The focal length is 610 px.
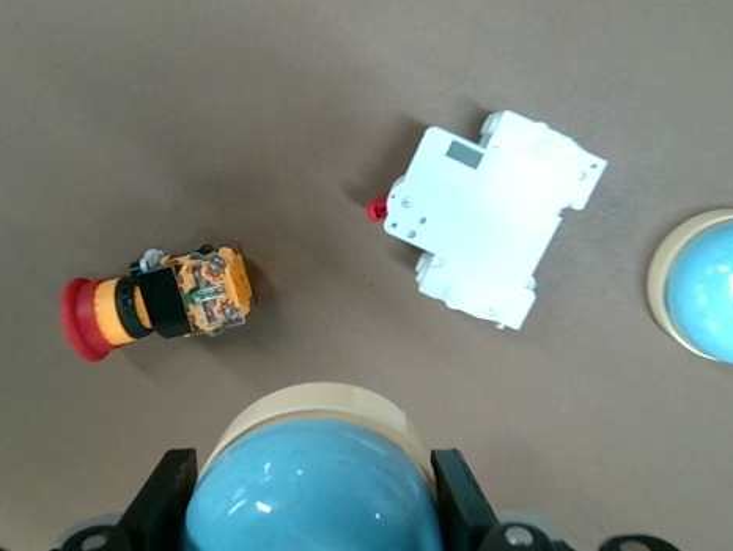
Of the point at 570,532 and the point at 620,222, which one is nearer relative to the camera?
the point at 620,222

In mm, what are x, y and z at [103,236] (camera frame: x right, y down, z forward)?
(-123, -18, 281)

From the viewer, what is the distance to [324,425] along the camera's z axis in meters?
0.132

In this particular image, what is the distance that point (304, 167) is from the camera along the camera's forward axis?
0.267 metres

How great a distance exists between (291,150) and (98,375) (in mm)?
147

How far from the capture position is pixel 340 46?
0.254 metres

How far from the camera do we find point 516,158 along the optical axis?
227 mm

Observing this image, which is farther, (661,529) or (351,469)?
(661,529)

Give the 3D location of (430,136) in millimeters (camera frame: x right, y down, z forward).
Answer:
(24, -52, 227)

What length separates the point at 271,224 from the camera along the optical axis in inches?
10.79

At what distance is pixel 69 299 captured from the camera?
0.841 feet

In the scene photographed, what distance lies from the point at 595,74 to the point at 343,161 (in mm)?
111

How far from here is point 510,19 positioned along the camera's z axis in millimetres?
247

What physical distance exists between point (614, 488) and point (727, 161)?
157 millimetres

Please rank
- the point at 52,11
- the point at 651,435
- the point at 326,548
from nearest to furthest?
the point at 326,548
the point at 52,11
the point at 651,435

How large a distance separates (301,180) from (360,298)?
6.0cm

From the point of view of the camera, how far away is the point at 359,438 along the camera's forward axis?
13.0cm

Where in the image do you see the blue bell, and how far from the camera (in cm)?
(313, 532), 11.8 cm
